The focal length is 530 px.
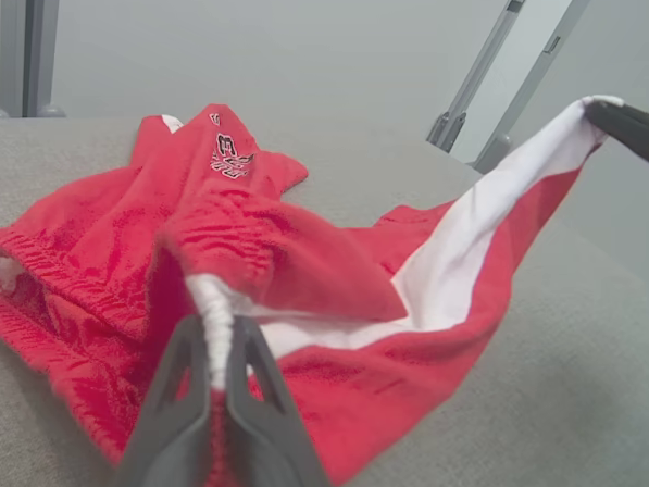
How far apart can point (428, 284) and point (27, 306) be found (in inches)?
6.30

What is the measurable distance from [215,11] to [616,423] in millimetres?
706

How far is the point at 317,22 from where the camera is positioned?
0.936 m

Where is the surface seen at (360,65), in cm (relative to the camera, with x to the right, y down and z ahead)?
(6.3, -33.1, 105.7)

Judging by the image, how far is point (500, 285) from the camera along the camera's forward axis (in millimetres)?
232

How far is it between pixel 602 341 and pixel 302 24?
2.266 feet

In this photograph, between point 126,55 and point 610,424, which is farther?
point 126,55

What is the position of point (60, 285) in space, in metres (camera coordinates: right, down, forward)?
(-0.097, 0.015, 0.184)

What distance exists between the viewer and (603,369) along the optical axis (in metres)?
0.405

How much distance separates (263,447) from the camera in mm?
74

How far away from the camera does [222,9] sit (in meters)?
0.791

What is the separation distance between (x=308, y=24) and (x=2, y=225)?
0.765m

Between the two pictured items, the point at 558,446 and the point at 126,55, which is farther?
the point at 126,55

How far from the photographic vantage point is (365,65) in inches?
41.86

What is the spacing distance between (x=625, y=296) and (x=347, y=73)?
67.7 centimetres

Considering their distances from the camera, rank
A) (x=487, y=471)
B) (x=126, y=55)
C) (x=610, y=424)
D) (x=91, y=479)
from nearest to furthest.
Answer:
(x=91, y=479) < (x=487, y=471) < (x=610, y=424) < (x=126, y=55)

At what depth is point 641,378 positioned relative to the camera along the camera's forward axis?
41.4cm

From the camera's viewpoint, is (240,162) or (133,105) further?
(133,105)

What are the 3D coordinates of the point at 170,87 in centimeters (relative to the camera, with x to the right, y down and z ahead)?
(-23.2, -23.8, 80.5)

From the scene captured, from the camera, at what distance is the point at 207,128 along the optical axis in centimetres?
36.0

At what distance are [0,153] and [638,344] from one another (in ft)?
1.617

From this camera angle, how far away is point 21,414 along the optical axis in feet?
0.580

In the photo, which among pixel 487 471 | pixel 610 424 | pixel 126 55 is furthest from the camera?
pixel 126 55
